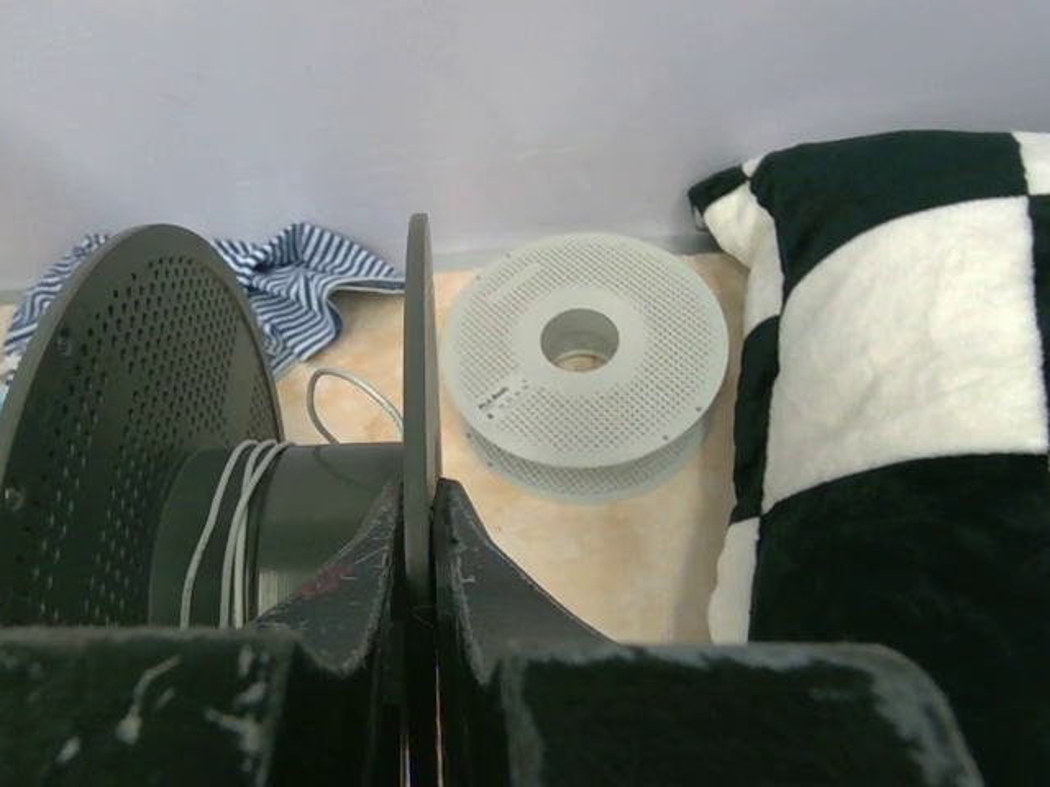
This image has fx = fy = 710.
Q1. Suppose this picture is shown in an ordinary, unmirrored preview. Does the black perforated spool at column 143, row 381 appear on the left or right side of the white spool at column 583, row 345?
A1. left

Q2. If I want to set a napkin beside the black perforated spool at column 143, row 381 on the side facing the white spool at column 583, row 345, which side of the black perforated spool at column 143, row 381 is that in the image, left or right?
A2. right

